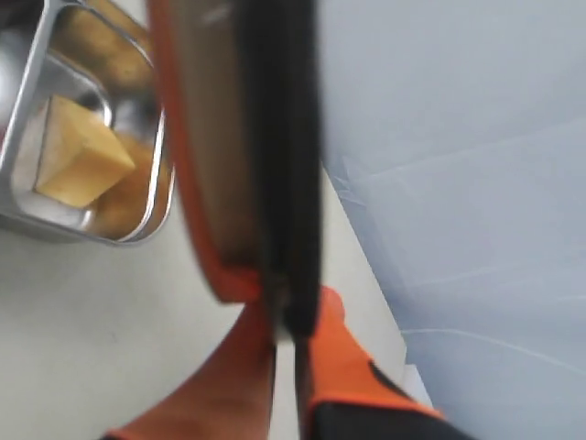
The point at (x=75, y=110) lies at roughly 29.0 cm from the camera.
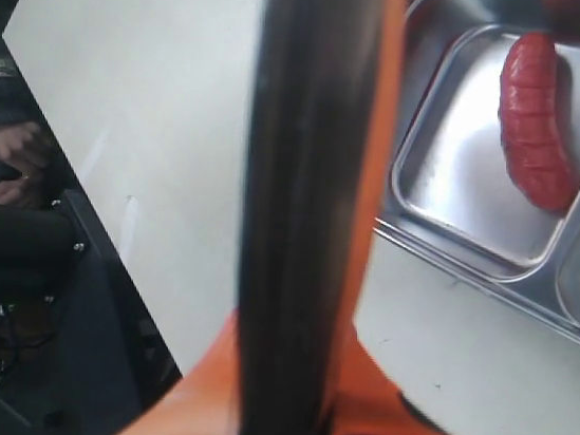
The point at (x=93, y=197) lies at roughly 57.1 cm from the camera.
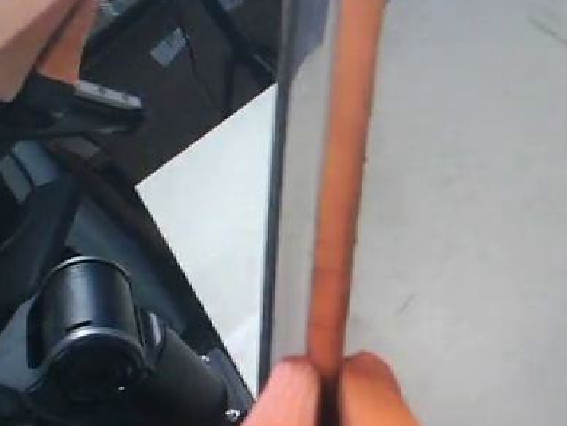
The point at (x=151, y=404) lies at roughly 52.1 cm from the camera.
